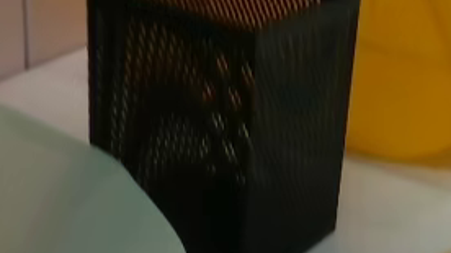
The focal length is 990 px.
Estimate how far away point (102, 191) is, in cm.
34.5
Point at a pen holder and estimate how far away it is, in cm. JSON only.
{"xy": [224, 121], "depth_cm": 33.9}
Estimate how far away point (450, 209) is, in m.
0.452
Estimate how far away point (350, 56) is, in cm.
38.2
